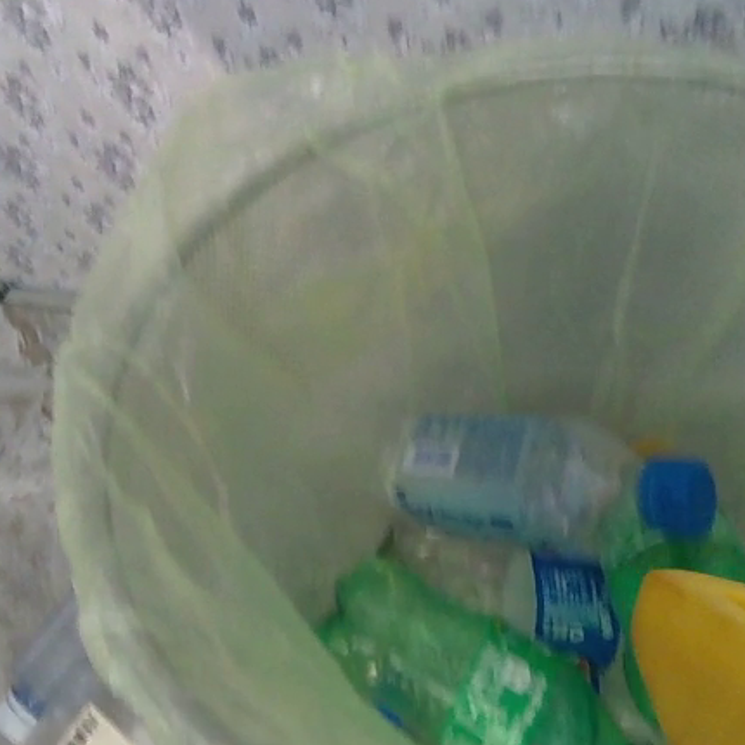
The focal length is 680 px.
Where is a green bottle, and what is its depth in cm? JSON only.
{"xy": [475, 690], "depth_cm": 28.2}
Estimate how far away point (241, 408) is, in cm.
28.0
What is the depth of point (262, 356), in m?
0.29
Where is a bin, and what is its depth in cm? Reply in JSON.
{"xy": [356, 246], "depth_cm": 30.4}
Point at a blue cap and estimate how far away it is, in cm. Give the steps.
Position in the image: (676, 485)
Edge pixels: (638, 498), (716, 498)
Size in pixels = 716 - 638 = 78 px
Actual size ≈ 3.0 cm
Depth = focal length × actual size / size in pixels = 680 × 3.0 / 78 = 26.2 cm
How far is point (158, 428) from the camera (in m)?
0.22
